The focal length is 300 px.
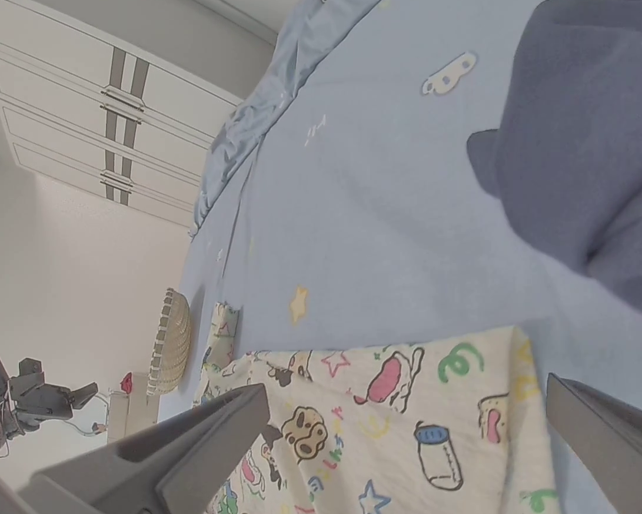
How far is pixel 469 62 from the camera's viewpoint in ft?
0.580

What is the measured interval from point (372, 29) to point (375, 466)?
19.32 inches

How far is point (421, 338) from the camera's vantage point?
154 mm

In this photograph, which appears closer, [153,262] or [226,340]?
[226,340]

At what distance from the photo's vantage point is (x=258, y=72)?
140.6cm

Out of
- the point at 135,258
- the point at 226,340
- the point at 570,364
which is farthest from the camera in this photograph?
the point at 135,258

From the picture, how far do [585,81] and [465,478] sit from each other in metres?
0.153

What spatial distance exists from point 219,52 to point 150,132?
56.4cm

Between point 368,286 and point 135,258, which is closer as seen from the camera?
point 368,286

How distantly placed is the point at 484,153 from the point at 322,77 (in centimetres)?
46.6

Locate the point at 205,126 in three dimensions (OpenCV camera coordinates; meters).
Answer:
(-0.608, -0.643, 1.481)

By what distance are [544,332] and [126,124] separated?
1942 mm

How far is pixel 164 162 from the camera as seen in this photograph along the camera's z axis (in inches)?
69.60

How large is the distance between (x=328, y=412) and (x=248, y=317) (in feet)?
0.742

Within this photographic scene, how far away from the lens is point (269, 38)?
147.5 cm

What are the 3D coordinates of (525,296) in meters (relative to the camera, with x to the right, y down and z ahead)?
(0.084, 0.018, 0.108)

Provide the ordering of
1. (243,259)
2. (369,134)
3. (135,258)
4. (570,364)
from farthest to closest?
(135,258)
(243,259)
(369,134)
(570,364)

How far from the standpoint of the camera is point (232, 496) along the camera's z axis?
295 millimetres

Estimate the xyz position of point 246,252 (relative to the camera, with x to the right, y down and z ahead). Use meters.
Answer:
(-0.119, -0.007, 0.498)

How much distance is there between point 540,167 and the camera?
0.060 metres

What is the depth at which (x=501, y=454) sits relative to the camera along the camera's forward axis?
0.318ft

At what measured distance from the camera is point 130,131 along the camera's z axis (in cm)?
152.8

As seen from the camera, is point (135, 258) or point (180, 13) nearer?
point (180, 13)
